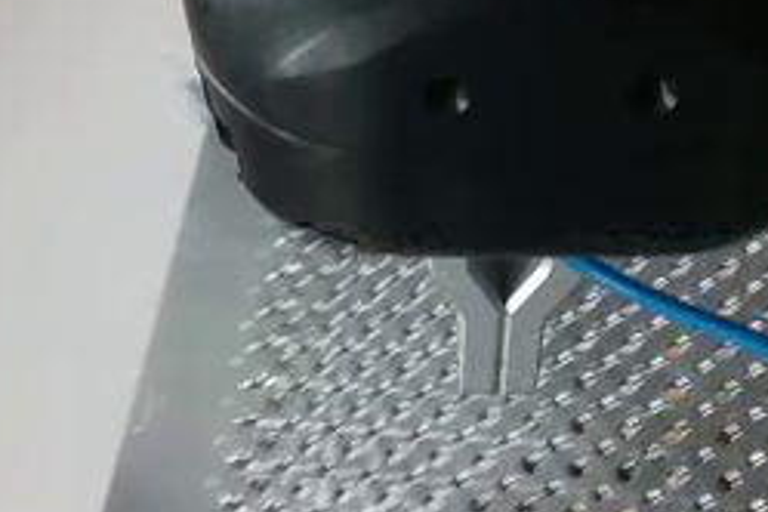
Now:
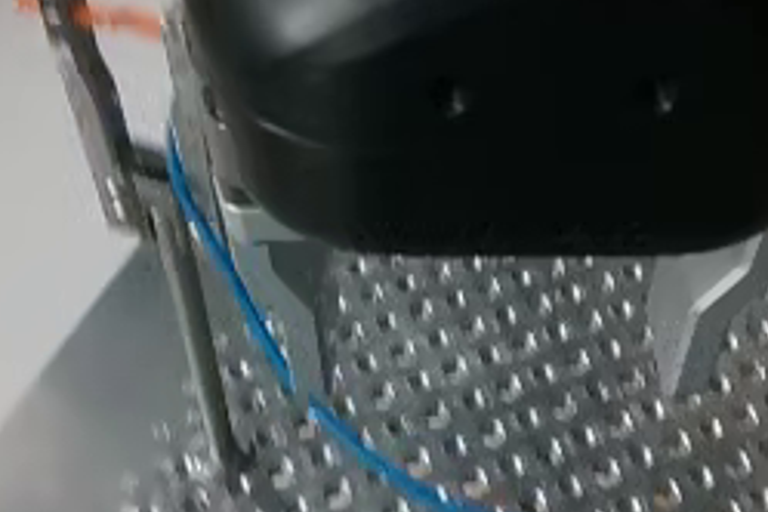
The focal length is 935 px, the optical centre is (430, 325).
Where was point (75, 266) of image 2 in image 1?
out of view
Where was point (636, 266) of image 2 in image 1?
[513, 393]
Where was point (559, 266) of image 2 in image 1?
[448, 412]
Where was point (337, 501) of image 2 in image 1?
out of view
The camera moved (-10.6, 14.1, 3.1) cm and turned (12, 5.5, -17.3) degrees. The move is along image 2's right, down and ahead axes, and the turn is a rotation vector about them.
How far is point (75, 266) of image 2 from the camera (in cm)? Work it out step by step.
In image 1: out of view, so can't triangulate
Depth by eye ≈ 36.5 cm
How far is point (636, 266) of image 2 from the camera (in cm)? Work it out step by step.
In image 1: (513, 393)
Lens distortion: small
Without the rotation = (513, 393) rotated by (-12, -5.5, 17.3) degrees = (371, 602)
Disparity in y = 602 - 266 = 336 px
Pixels from centre = 602 - 325 = 277 px
Depth = (focal length * move down - pixels from centre * move ahead) / disparity = (935 * 14.1 - 277 * 3.1) / 336 = (13183.5 - 858.7) / 336 = 12324.8 / 336 = 36.7 cm
